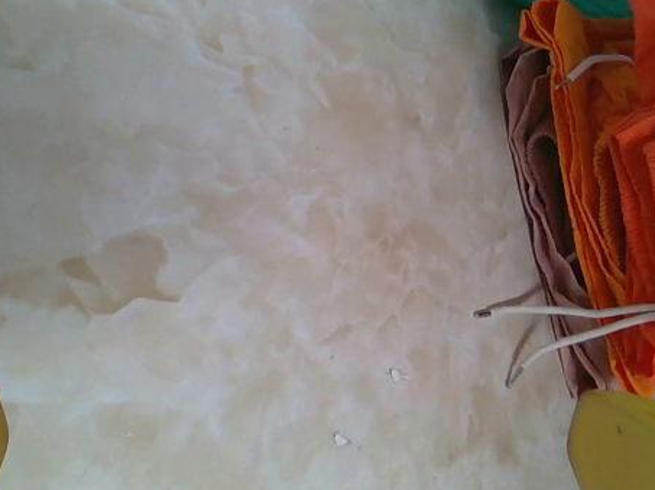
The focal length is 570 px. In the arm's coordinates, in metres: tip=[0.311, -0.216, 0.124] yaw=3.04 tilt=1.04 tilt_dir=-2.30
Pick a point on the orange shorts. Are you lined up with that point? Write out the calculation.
Orange shorts: at (579, 132)
Going straight down, the gripper lands at: (26, 403)
Error right in the image ≈ 0.335 m
Error up in the image ≈ 0.183 m
Image right, in the arm's axes = (cos(yaw), sin(yaw)) = (cos(3.04), sin(3.04)) = (-0.995, 0.101)
Image up, in the arm's axes = (-sin(yaw), cos(yaw)) = (-0.101, -0.995)
Move = error right × image right + error up × image up = 0.335 × (-0.995, 0.101) + 0.183 × (-0.101, -0.995) = (-0.352, -0.148) m
New position = tip + move = (0.311, -0.216) + (-0.352, -0.148) = (-0.041, -0.364) m
Length of the move = √((-0.352)² + (-0.148)²) = 0.382 m
Lined up (within 0.02 m)? 0.382 ≥ 0.02, so no
